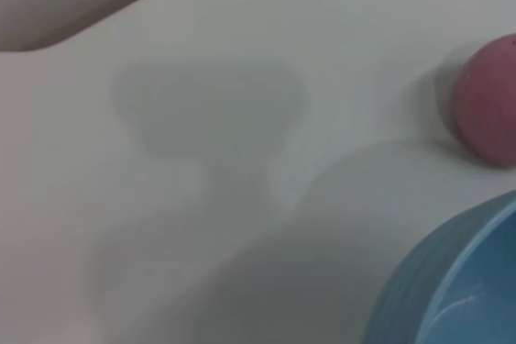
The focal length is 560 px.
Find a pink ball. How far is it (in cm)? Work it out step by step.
Pixel: (487, 99)
Edge pixels: (483, 47), (483, 158)
Size in the image = 158 − 47 = 111 px
Physical size ≈ 5.3 cm
Depth = focal length × physical size ÷ size in the image = 560 × 5.3 ÷ 111 = 26.7 cm
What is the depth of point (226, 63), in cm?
31.0
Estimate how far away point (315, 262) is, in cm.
27.2
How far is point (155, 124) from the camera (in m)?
0.300
